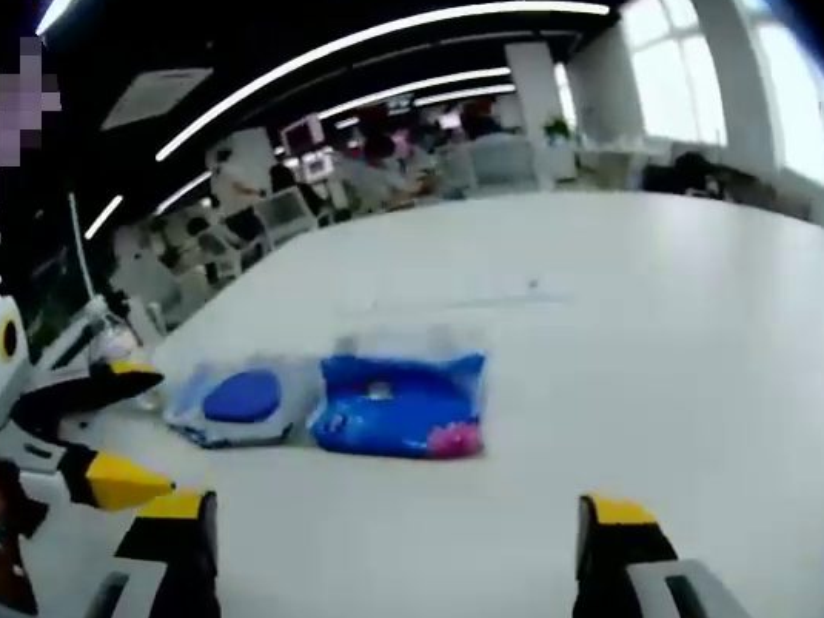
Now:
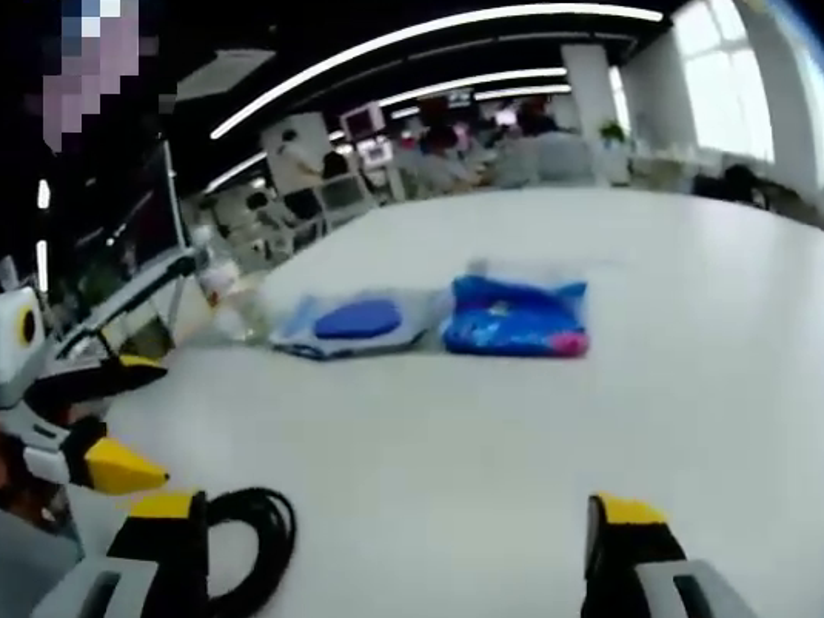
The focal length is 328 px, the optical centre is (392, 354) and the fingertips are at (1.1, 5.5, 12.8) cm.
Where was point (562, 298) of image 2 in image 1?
[455, 375]
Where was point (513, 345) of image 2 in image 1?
[390, 446]
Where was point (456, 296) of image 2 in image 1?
[326, 378]
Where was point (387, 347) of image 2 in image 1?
[259, 439]
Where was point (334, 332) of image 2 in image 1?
[217, 414]
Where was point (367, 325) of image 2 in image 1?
[245, 409]
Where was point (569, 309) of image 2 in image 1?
[463, 388]
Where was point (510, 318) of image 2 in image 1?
[393, 403]
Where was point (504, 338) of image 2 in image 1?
[379, 435]
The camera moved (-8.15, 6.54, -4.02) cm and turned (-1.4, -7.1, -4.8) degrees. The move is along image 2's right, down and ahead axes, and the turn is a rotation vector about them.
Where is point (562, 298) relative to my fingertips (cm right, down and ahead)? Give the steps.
In image 1: (455, 375)
Lens distortion: too large to triangulate
Depth by eye ≈ 26.6 cm
Right of the camera ≈ 15.5 cm
Down from the camera ≈ -5.1 cm
Offset = (right, down, depth) - fingertips = (15.5, -5.1, 26.6) - (1.1, 5.5, 12.8) = (14.4, -10.6, 13.8) cm
Between the fingers? no
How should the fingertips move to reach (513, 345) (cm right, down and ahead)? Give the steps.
In image 1: (390, 446)
Lens distortion: small
Corrected for the turn = (390, 446) rotated by (1.4, 7.1, 4.8) degrees = (423, 439)
Shift in y = 439 - 345 = 94 px
Pixels from centre = 439 - 354 = 85 px
Depth = (focal length * move down - pixels from centre * move ahead) / shift = (328 * 6.54 - 85 * (-4.02)) / 94 = (2145.12 - (-341.7)) / 94 = 2486.82 / 94 = 26.5 cm
Right of the camera ≈ 10.3 cm
Down from the camera ≈ -0.7 cm
Offset = (right, down, depth) - fingertips = (10.3, -0.7, 26.5) - (1.1, 5.5, 12.8) = (9.2, -6.2, 13.7) cm
Between the fingers? no
